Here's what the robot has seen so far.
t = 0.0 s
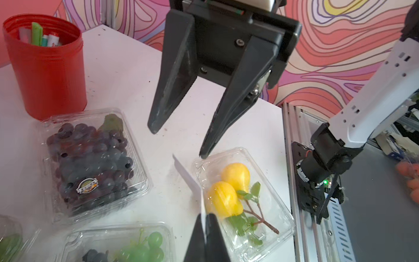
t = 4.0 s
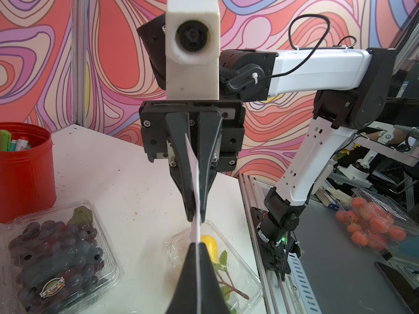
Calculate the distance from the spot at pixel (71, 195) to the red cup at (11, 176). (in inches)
5.6 inches.

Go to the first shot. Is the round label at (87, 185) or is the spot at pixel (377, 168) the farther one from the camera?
The spot at pixel (377, 168).

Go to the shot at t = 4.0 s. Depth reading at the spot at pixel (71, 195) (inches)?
16.2 inches.

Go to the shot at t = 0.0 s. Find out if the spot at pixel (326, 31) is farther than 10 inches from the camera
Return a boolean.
True

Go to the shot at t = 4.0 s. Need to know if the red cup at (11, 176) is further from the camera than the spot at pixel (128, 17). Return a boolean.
False

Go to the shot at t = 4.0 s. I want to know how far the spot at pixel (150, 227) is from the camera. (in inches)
16.6 inches.

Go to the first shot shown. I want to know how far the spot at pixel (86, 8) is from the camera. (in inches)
24.5 inches.

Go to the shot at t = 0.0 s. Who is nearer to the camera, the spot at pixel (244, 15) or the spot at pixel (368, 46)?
The spot at pixel (244, 15).

